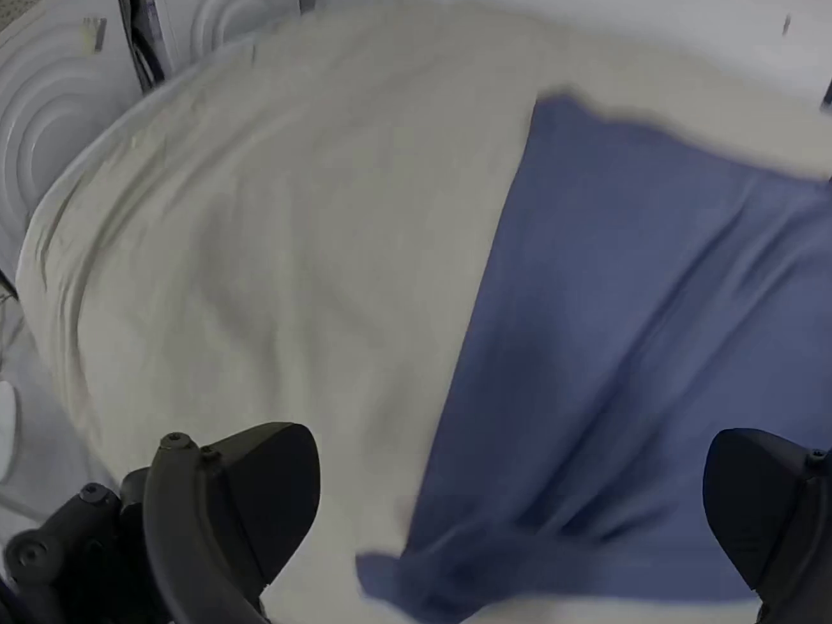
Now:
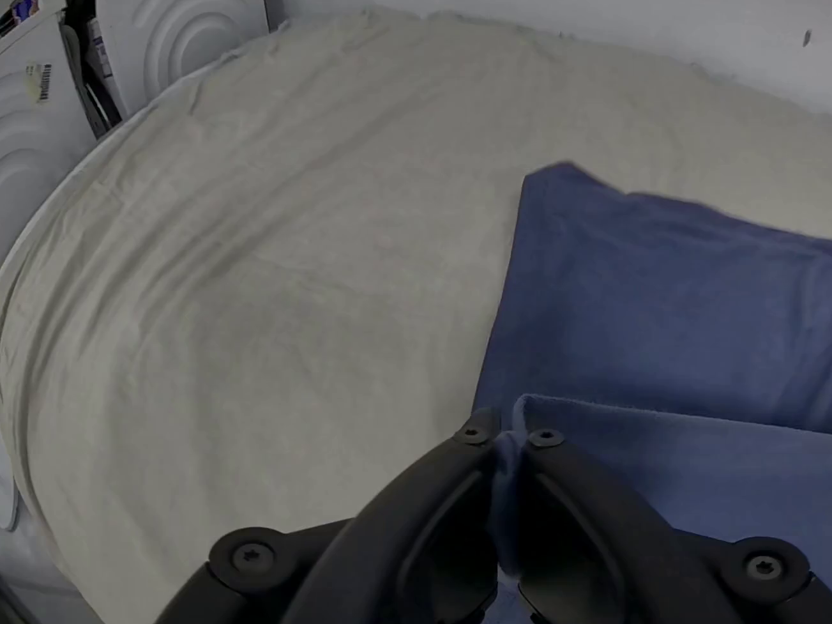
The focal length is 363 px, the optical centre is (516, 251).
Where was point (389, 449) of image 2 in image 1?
[452, 228]
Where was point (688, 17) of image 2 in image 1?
[677, 8]
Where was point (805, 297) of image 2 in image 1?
[752, 187]
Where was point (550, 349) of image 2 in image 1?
[560, 182]
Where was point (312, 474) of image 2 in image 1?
[393, 245]
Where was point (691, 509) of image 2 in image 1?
[667, 284]
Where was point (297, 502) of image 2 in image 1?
[379, 263]
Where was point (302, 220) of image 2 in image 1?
[377, 116]
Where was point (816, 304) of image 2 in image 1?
[761, 192]
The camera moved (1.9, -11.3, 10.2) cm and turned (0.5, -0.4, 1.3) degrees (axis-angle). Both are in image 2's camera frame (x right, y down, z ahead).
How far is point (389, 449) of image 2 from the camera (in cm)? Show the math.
In image 1: (452, 228)
Lens distortion: too large to triangulate
Estimated depth ≈ 15.9 cm
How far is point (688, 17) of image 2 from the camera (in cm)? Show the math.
In image 1: (677, 8)
Lens distortion: too large to triangulate
Estimated depth ≈ 72.1 cm
